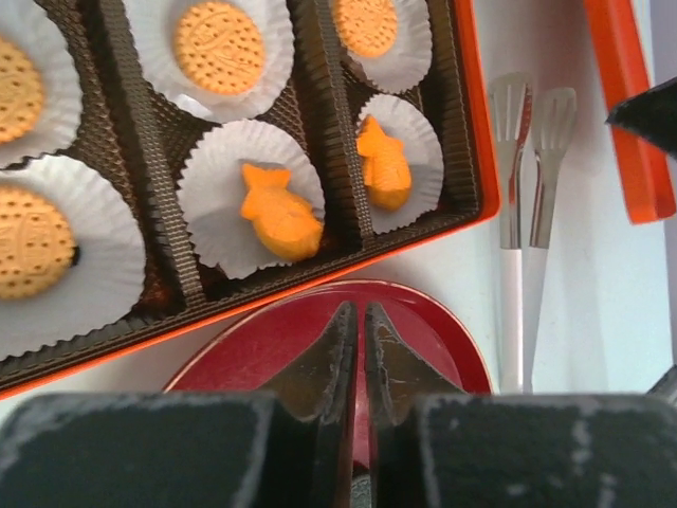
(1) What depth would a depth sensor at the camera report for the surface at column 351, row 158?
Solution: Roughly 25.9 cm
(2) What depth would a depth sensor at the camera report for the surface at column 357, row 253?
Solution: Roughly 26.3 cm
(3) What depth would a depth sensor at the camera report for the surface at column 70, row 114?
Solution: Roughly 21.3 cm
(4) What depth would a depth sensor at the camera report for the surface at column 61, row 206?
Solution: Roughly 21.6 cm
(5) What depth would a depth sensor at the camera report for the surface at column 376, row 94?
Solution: Roughly 30.0 cm
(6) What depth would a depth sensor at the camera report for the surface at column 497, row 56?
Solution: Roughly 38.8 cm
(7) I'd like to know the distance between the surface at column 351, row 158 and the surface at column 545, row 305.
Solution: Roughly 29.7 cm
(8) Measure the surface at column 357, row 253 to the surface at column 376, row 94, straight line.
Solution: Roughly 11.2 cm
